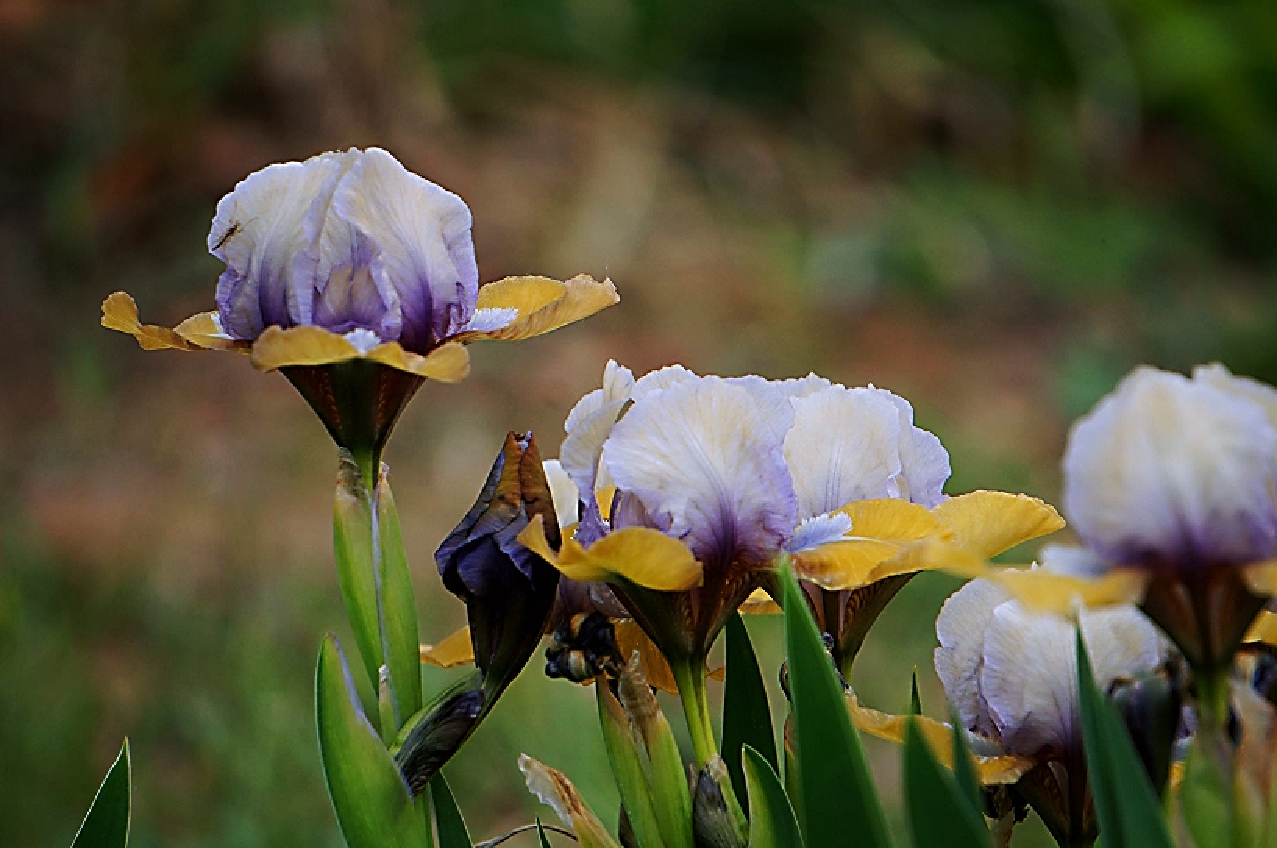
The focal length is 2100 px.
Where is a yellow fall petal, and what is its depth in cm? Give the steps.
Pixel: (344, 352)
Endpoints: (253, 344), (469, 364)
Size in pixels = √((469 − 253)² + (364 − 344)²) = 217 px
Real size ≈ 3.6 cm
Depth = focal length × real size / size in pixels = 2100 × 3.6 / 217 = 34.8 cm
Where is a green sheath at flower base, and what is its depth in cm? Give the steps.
Pixel: (377, 587)
Endpoints: (348, 453), (392, 737)
Size in pixels = √((392 − 348)² + (737 − 453)²) = 287 px
Real size ≈ 5.2 cm
Depth = focal length × real size / size in pixels = 2100 × 5.2 / 287 = 38.0 cm
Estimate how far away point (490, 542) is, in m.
0.370
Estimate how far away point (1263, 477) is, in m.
0.307
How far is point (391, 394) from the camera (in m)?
0.378
